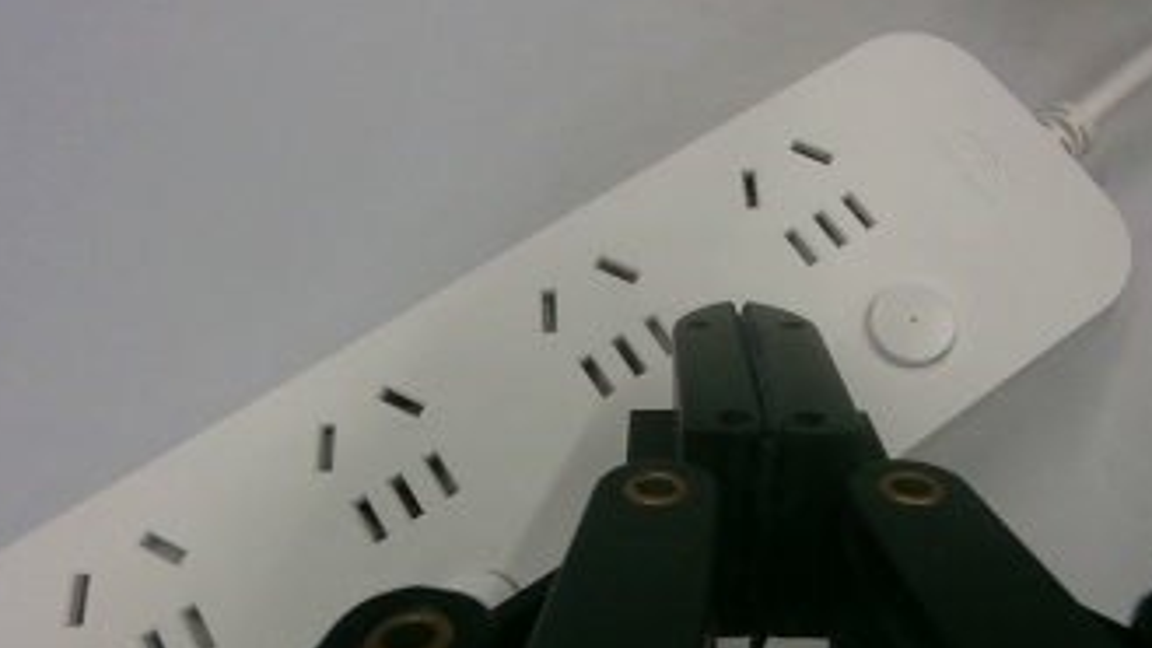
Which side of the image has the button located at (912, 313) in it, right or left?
right
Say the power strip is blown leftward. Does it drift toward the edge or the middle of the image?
the middle
